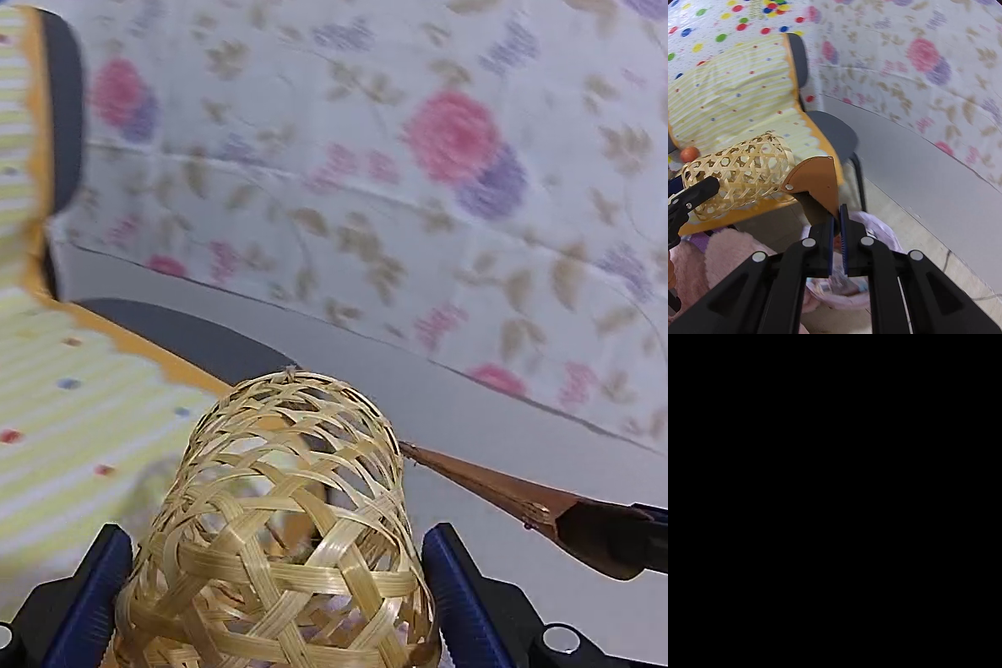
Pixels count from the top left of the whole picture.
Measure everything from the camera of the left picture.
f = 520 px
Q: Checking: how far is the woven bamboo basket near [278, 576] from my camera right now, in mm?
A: It's roughly 81 mm from the lens.
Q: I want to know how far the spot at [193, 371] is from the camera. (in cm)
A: Its depth is about 40.6 cm.
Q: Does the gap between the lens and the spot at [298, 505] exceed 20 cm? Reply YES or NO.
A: NO.
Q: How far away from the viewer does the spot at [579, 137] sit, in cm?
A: Roughly 50.4 cm from the viewpoint.
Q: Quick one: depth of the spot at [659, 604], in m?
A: 0.634 m, roughly.
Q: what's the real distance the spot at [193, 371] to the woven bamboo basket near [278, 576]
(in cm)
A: Around 34.1 cm, point to point.
